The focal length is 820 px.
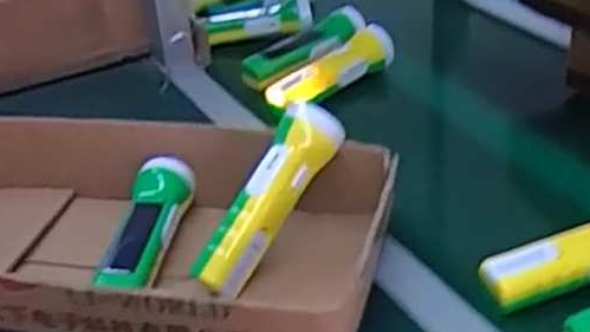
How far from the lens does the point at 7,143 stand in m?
0.79

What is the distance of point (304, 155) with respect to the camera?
2.189 feet

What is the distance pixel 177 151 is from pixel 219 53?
0.36 metres

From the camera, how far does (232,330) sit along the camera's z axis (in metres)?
0.55

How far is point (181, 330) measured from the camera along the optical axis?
1.856 ft

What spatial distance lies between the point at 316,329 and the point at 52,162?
1.228ft

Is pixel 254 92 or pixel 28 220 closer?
pixel 28 220

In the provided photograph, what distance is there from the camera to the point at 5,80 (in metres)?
1.01

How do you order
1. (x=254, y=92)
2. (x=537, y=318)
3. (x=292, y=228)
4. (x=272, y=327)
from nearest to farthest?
(x=272, y=327) < (x=537, y=318) < (x=292, y=228) < (x=254, y=92)

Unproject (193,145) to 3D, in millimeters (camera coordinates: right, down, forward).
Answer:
(-91, -18, 744)

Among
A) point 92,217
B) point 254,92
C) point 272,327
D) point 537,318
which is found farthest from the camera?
point 254,92

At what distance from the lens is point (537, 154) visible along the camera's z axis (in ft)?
3.41

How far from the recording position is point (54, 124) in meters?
0.78

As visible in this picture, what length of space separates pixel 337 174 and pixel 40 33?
0.49 meters

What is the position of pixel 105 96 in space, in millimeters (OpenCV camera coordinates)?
(-234, -86, 1030)

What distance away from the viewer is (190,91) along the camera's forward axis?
103.0 cm

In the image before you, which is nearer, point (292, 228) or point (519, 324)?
point (519, 324)

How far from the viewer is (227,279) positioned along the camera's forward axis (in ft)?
2.10

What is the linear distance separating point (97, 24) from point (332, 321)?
625 mm

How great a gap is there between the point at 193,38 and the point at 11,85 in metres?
0.23

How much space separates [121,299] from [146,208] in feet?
0.50

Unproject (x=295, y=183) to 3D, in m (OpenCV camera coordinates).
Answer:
(0.000, 0.014, 0.661)

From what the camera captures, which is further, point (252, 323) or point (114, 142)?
point (114, 142)
